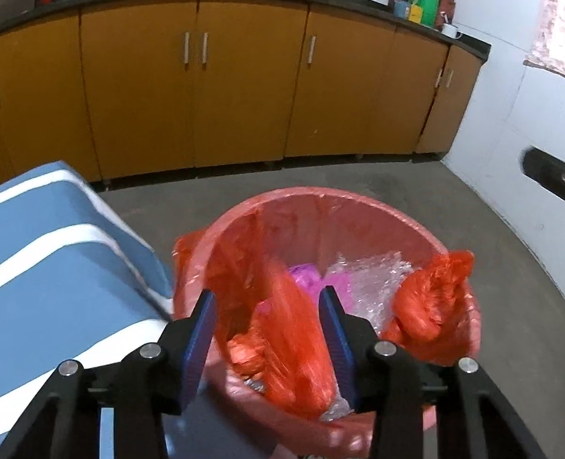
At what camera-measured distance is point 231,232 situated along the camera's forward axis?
0.278m

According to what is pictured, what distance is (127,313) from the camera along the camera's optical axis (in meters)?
0.185

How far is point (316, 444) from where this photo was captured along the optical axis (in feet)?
0.466

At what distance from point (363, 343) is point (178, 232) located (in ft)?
3.035

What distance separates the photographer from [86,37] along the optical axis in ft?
1.875

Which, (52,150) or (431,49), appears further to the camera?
(431,49)

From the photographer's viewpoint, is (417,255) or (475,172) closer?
(417,255)

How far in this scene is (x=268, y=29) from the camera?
794 mm

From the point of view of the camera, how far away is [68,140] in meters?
0.772

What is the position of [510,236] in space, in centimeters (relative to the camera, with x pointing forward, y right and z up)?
(122.8, 128.1, -5.1)

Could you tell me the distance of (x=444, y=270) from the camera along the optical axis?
0.259 meters

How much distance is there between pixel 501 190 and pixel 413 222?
1493 millimetres

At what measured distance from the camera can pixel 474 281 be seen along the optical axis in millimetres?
952

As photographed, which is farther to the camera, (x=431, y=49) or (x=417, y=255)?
(x=431, y=49)

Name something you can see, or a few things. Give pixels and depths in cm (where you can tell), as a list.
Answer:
- bin [362,199]: 33.8 cm
- liner [283,339]

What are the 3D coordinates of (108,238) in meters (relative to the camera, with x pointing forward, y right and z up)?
(0.258, -0.180, -0.011)

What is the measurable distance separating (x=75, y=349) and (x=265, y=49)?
99.2 cm

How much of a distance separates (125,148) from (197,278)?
0.911 m
